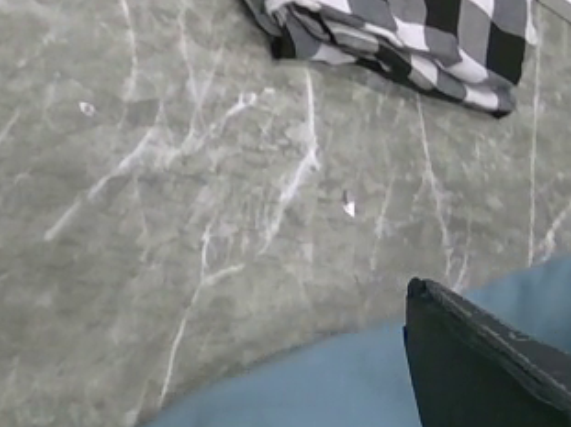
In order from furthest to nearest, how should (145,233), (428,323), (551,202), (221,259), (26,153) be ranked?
1. (551,202)
2. (221,259)
3. (145,233)
4. (26,153)
5. (428,323)

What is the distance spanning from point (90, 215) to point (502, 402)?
0.250m

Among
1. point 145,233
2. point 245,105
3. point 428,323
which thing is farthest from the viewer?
point 245,105

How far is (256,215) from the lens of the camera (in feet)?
1.268

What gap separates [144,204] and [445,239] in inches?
9.31

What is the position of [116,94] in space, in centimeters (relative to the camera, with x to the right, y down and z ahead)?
(-8.2, -5.8, 34.2)

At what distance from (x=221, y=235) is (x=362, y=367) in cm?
9.6

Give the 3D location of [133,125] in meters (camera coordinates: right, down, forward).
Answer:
(-0.074, -0.043, 0.344)

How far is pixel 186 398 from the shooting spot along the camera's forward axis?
13.13 inches

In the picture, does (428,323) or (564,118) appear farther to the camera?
(564,118)

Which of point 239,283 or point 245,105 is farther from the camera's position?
point 245,105

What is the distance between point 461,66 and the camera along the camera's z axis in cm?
49.2

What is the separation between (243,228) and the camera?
0.379 meters

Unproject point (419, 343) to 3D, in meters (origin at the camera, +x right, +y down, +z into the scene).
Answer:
(0.026, 0.025, 0.141)

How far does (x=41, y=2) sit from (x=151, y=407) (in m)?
0.193

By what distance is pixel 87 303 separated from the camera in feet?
1.016

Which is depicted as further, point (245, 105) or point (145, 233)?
point (245, 105)

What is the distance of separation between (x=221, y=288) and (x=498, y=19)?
1.014ft

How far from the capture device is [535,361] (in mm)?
100

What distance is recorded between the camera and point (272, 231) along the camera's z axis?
1.288 feet

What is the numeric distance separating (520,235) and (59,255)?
0.380 metres

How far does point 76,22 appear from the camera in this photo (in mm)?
334

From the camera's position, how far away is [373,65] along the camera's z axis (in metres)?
0.468
